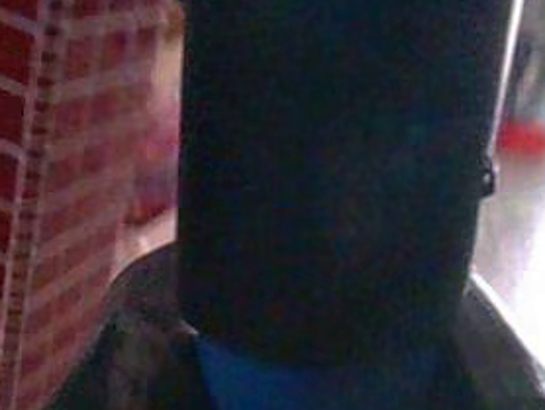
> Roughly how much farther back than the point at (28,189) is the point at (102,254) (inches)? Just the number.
6
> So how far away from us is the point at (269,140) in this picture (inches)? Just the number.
2
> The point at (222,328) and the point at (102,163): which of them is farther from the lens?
point at (102,163)
